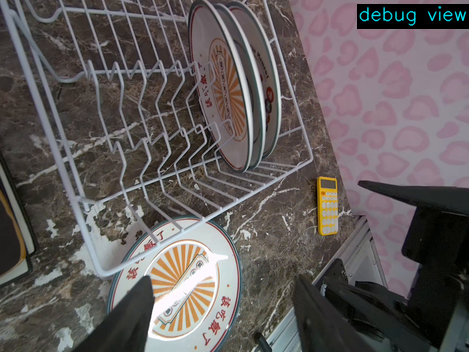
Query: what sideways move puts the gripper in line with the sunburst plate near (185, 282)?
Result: 5.3 cm left
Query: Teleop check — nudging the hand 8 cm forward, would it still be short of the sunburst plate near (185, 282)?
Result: Yes
